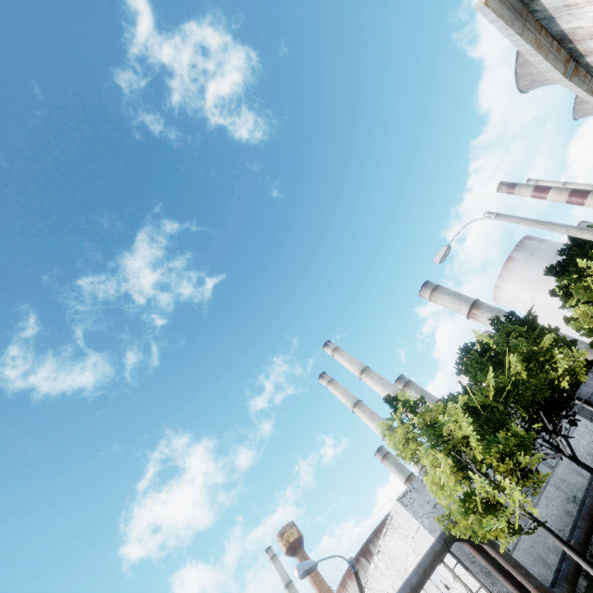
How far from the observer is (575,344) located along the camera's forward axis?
30766mm

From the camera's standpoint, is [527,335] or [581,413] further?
[581,413]

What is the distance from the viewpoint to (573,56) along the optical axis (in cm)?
1347

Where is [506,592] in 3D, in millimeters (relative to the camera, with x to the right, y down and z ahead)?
(9931, 14009, 14031)

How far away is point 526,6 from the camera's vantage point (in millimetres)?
9305

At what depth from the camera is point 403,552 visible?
17.9 meters

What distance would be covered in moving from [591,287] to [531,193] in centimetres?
7394

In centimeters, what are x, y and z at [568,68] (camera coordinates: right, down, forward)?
(1251, -1051, 1364)

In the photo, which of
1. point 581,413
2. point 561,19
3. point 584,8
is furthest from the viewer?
point 581,413

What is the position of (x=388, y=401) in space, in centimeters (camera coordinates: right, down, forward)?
(483, 551, 1554)

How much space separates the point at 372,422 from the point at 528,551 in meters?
30.6

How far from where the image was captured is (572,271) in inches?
835

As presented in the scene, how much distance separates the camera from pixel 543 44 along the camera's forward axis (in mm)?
11227

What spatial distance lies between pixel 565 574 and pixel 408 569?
8238 millimetres

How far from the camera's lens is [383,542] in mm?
19250

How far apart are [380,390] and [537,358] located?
29.6m

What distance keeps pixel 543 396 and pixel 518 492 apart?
5291 mm

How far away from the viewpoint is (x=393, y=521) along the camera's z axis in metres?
18.0

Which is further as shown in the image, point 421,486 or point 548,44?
point 421,486

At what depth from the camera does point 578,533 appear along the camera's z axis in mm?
14633

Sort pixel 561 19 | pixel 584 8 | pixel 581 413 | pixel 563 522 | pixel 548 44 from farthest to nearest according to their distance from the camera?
1. pixel 581 413
2. pixel 563 522
3. pixel 548 44
4. pixel 561 19
5. pixel 584 8

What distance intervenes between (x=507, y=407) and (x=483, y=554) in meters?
7.29

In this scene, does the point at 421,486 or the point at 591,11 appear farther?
the point at 421,486
